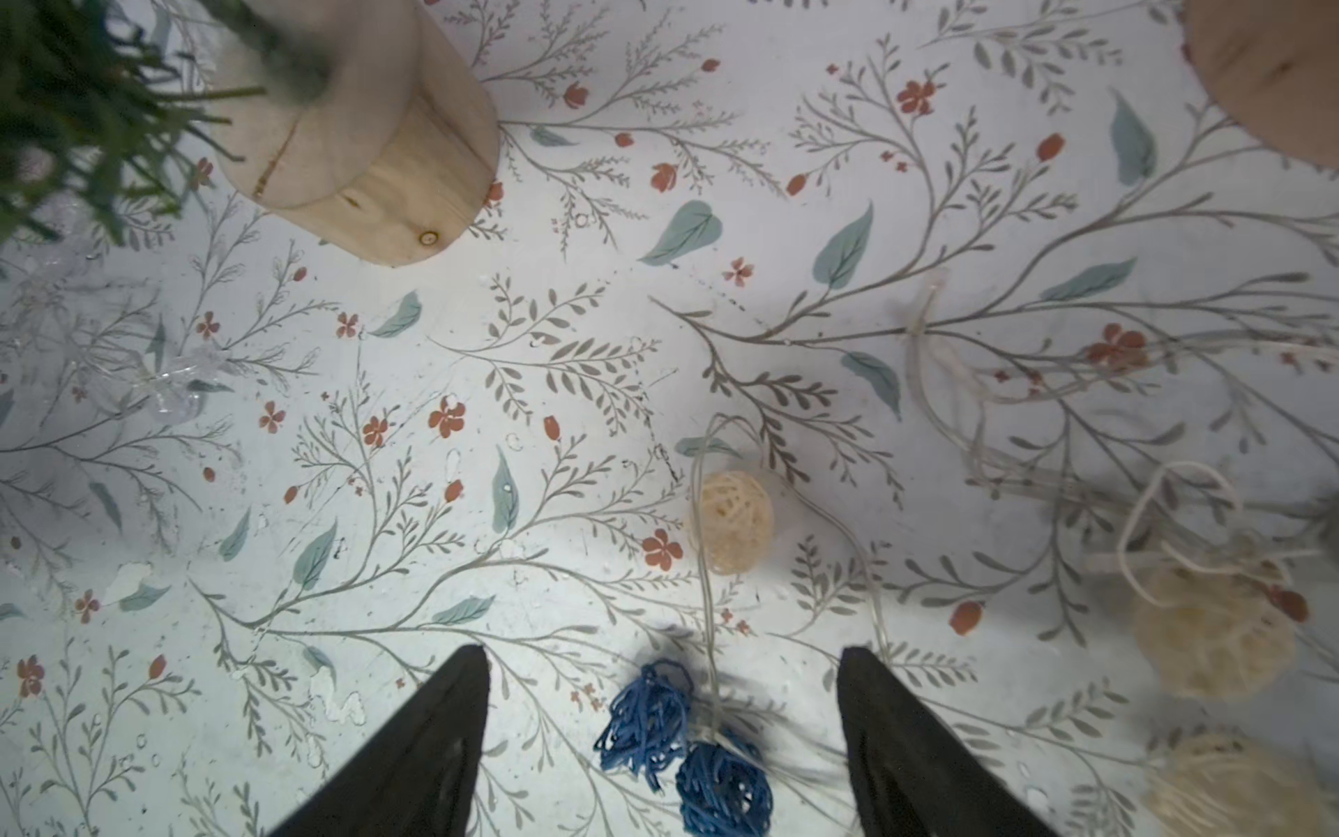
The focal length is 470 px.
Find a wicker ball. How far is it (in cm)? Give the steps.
Position in the image: (732, 507)
Edge pixels: (702, 526), (772, 518)
Size in pixels = √((772 − 702)² + (526 − 518)²) = 70 px
Real size ≈ 2.6 cm
Distance = focal length × real size ÷ size in pixels = 470 × 2.6 ÷ 70 = 17.5 cm
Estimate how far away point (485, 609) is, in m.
0.188
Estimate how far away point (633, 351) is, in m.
0.187
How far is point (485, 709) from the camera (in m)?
0.098
